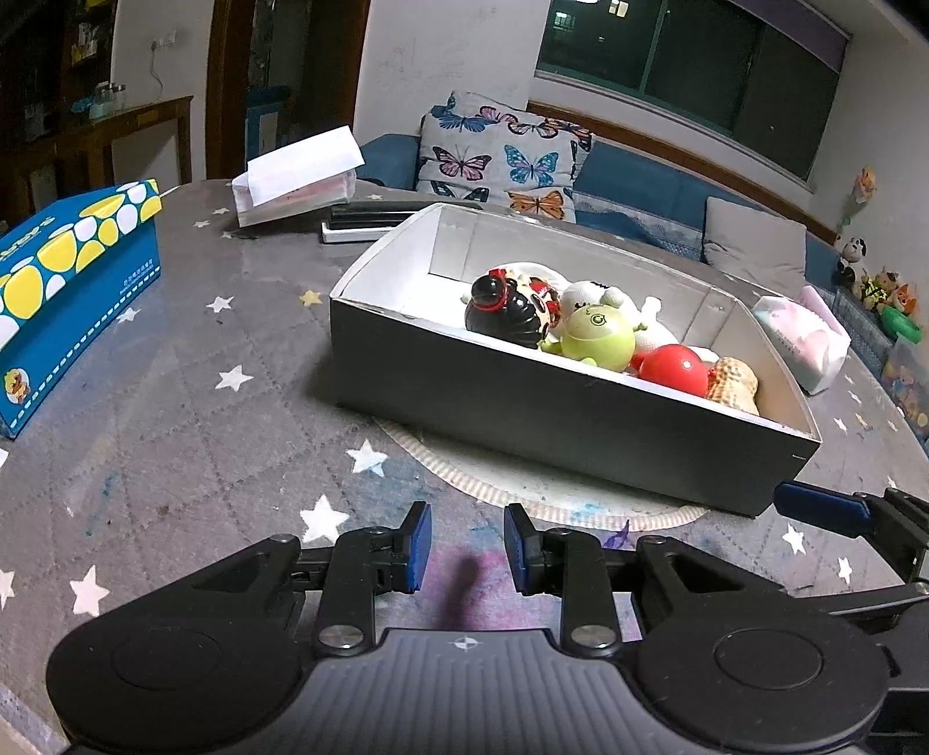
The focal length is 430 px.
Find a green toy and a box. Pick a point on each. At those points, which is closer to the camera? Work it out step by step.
Green toy: pixel (598, 337), depth ≈ 25.0 cm
Box: pixel (407, 360), depth ≈ 20.5 cm
Comparison: 20.5 < 25.0
Answer: box
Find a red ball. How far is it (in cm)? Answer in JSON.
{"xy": [672, 365], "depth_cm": 25.2}
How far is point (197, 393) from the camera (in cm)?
22.9
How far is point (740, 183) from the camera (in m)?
1.831
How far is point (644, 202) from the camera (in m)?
1.668
